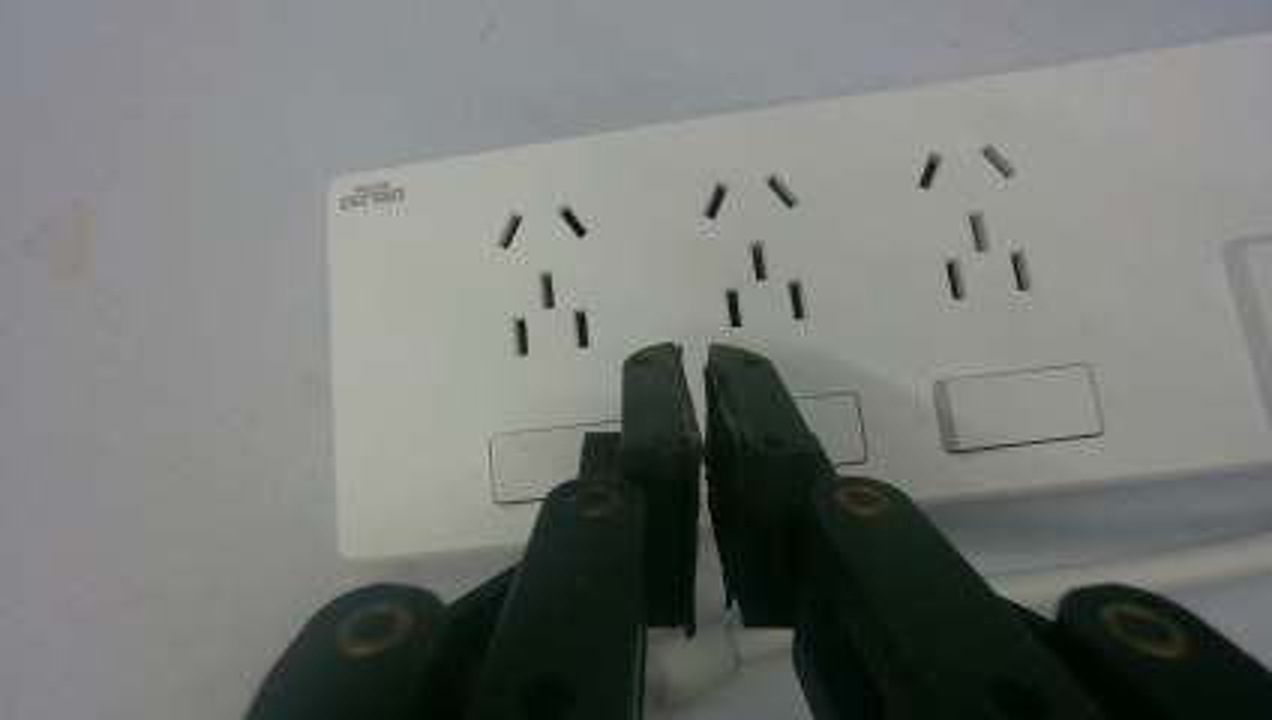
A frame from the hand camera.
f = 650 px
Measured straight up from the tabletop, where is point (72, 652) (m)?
around 0.000 meters
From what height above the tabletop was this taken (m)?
around 0.155 meters
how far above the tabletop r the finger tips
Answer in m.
around 0.043 meters
